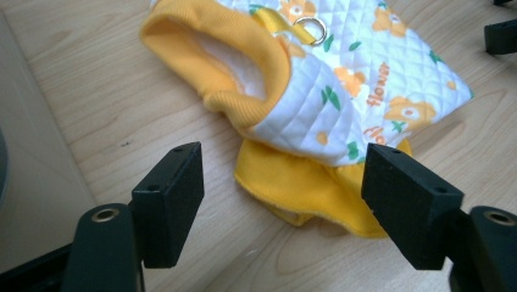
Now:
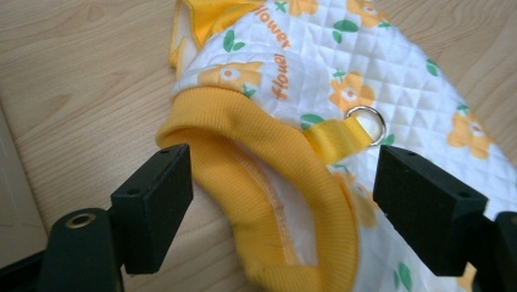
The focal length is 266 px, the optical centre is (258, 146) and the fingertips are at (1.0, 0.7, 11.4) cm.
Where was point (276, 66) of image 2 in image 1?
out of view
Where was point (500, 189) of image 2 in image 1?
[416, 56]
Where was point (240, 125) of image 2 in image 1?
[203, 15]
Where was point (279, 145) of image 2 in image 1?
[233, 25]
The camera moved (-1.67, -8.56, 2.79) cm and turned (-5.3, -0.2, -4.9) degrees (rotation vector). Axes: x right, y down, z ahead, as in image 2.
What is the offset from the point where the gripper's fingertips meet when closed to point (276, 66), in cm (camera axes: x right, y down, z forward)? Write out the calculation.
In image 1: out of view, so can't triangulate
Depth: about 13.4 cm
Right of the camera = (x - centre x) * depth / focal length = (276 - 258) * 13.4 / 266 = 0.9 cm
Down from the camera = (y - centre y) * depth / focal length = (66 - 146) * 13.4 / 266 = -4.0 cm
From the fingertips = (right, down, depth) - fingertips = (0.9, -4.0, 13.4) - (1.0, 0.7, 11.4) = (-0.1, -4.7, 2.0) cm
Would the fingertips close on that exact spot? no
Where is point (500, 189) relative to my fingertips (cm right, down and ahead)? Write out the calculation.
In image 1: (416, 56)
Lens distortion: small
Without the rotation = (416, 56) rotated by (5.3, 0.2, 4.9) degrees = (431, 42)
Parallax in y = 42 - 189 = -147 px
Pixels from centre = 42 - 146 = -104 px
Depth = (focal length * move down - pixels from centre * move ahead) / parallax = (266 * (-8.56) - (-104) * 2.79) / (-147) = (-2276.96 - (-290.16)) / (-147) = -1986.8 / (-147) = 13.5 cm
Right of the camera = (x - centre x) * depth / focal length = (500 - 258) * 13.5 / 266 = 12.3 cm
Down from the camera = (y - centre y) * depth / focal length = (189 - 146) * 13.5 / 266 = 2.2 cm
From the fingertips = (right, down, depth) - fingertips = (12.3, 2.2, 13.5) - (1.0, 0.7, 11.4) = (11.3, 1.5, 2.1) cm
Would the fingertips close on that exact spot? no
